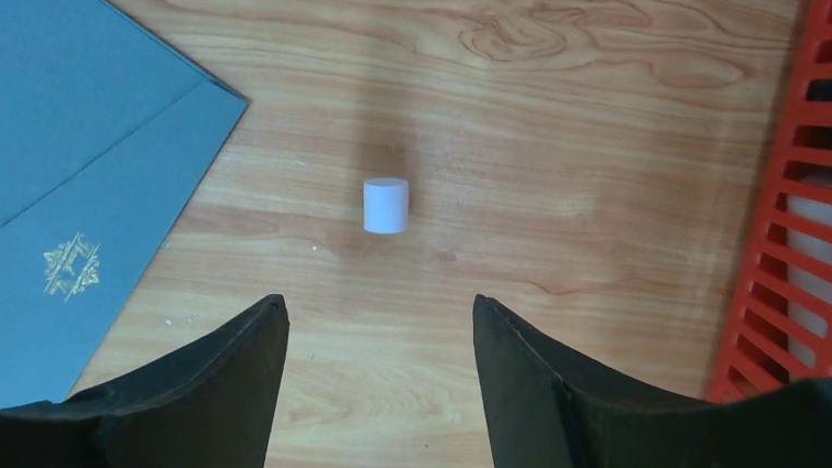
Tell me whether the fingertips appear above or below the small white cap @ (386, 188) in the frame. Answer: In the frame, the fingertips are below the small white cap @ (386, 188).
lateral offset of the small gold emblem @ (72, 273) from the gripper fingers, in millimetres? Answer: 139 mm left or so.
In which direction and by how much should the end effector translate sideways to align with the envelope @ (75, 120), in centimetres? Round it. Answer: Roughly 12 cm left for the envelope @ (75, 120).
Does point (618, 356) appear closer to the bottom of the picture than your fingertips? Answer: Yes.
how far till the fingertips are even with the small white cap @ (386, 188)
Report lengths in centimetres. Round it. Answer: The small white cap @ (386, 188) is 7 cm ahead.
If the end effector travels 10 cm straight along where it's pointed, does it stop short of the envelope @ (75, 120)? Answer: no
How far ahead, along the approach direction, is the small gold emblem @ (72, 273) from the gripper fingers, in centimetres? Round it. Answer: That'd be 5 cm.
